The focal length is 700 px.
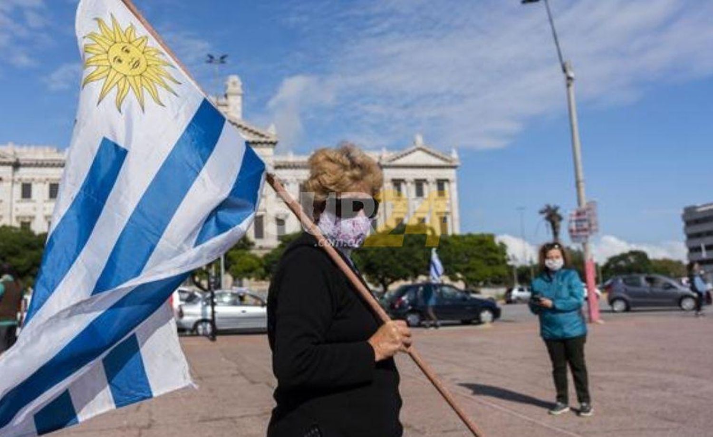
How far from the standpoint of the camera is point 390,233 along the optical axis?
338 centimetres

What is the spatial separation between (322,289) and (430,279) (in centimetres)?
2497

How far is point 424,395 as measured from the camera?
26.9 ft

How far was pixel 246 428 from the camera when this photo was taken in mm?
6684

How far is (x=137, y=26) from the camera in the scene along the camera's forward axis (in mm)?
3166

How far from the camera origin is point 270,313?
2.57 meters

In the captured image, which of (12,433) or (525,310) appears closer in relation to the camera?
(12,433)

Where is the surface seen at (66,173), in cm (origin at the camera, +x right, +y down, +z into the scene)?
(-125, -20, 303)

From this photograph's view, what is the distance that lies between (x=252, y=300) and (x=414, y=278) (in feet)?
149

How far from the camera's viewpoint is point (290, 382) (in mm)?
2326

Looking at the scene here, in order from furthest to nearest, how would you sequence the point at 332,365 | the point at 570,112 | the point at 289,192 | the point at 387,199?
the point at 570,112 > the point at 387,199 > the point at 289,192 > the point at 332,365

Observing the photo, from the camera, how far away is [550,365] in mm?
10734

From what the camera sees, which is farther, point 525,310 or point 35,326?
point 525,310

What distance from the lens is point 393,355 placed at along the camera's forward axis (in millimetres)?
2521

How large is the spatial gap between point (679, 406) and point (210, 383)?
20.0 ft

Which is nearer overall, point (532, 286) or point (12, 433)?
point (12, 433)

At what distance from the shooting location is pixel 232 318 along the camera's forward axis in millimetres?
21922

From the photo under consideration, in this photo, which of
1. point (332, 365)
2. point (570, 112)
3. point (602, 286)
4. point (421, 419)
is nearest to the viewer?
point (332, 365)

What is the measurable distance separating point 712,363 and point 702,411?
3819mm

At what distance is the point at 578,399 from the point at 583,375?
0.27m

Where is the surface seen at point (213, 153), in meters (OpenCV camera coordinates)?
(-0.62, -0.28, 3.03)

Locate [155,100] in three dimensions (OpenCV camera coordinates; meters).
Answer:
(-0.88, -0.51, 3.07)

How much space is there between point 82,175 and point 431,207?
1946 millimetres
